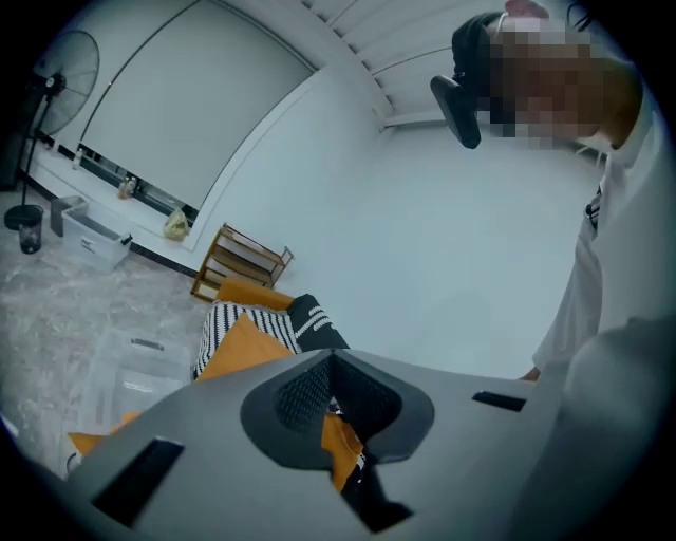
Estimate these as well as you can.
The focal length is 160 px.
Question: Is the wooden shelf at (x=242, y=260) less than 0.9 m from the camera?
Answer: No

Question: I'd like to know the distance between the wooden shelf at (x=242, y=260) and the spot at pixel (x=400, y=126). I need it in m.
Answer: 2.45 m

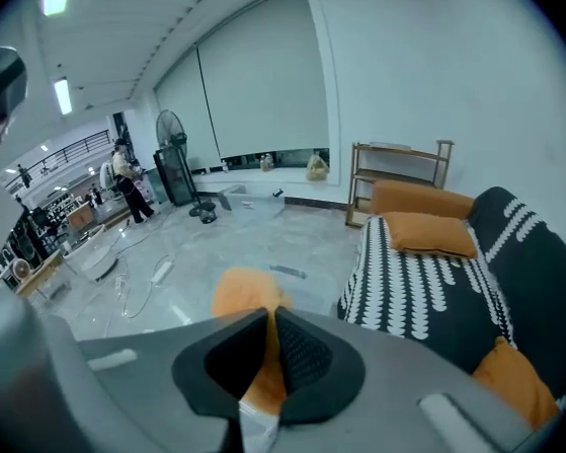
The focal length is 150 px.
Question: Is the spot at pixel (x=200, y=170) less than 1 m from the camera?
Answer: No

Question: I'd like to know the distance between the spot at pixel (x=155, y=134) and the spot at pixel (x=224, y=104). I need it in m.
Answer: 2.16 m

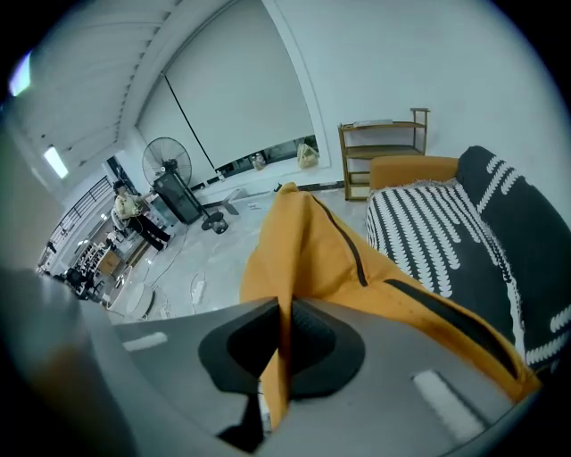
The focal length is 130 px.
Question: Is the wooden shelf at (x=384, y=142) less than 2 m from the camera?
Answer: Yes

Question: I'd like to know the distance between the spot at pixel (x=195, y=295) and the spot at pixel (x=213, y=259). I need it in m.
Answer: 0.47 m

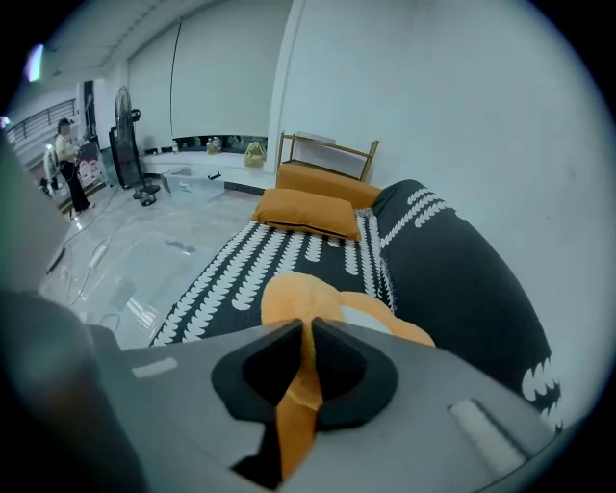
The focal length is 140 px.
Question: Is the spot at pixel (x=247, y=227) less than 0.7 m from the camera?
Answer: Yes

Question: I'd like to know the distance between the spot at pixel (x=247, y=227) and the sofa at (x=290, y=253). I need it in m.
Answer: 0.21 m

